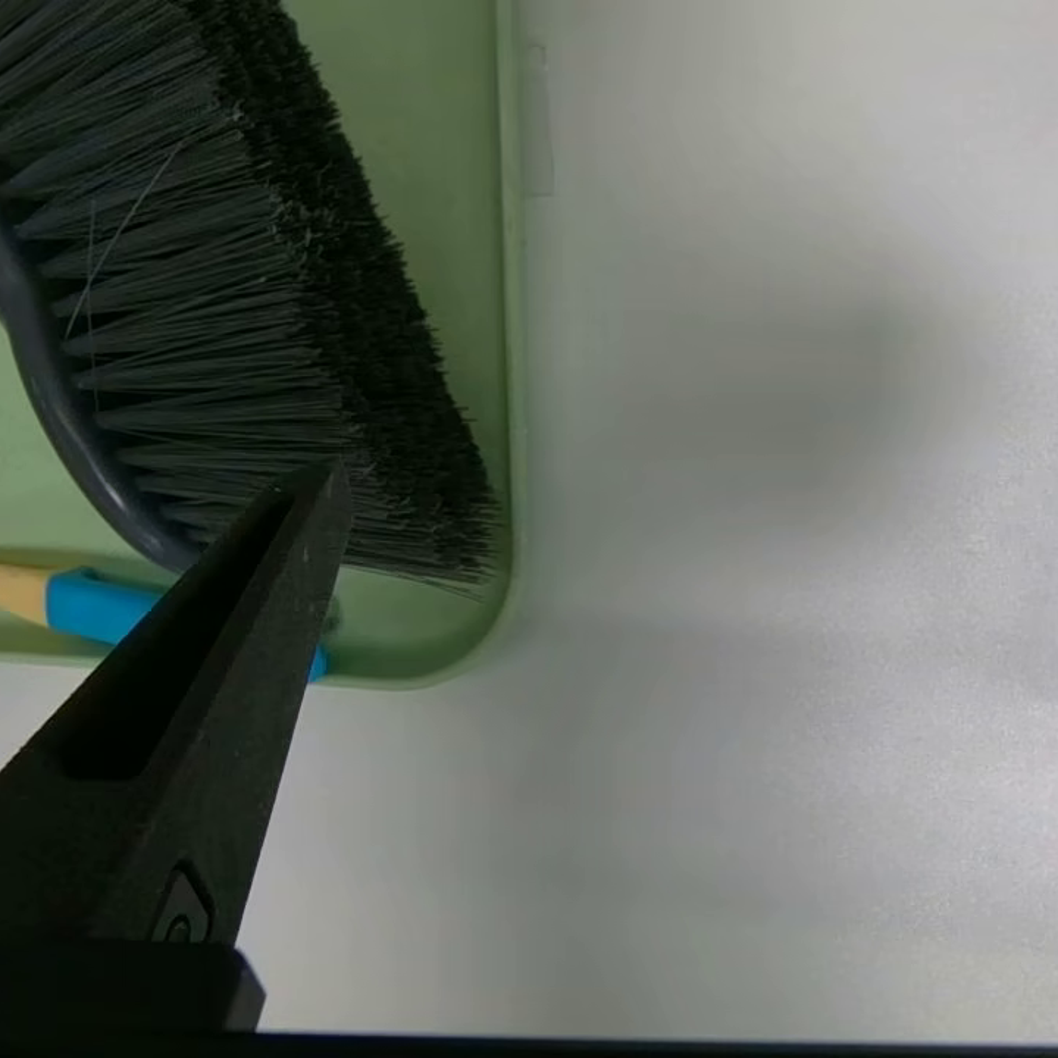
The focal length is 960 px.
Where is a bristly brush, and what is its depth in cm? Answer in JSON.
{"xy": [225, 279], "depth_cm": 17.1}
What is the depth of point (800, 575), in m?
0.215
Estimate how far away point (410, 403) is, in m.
0.198
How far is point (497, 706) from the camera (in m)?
0.234
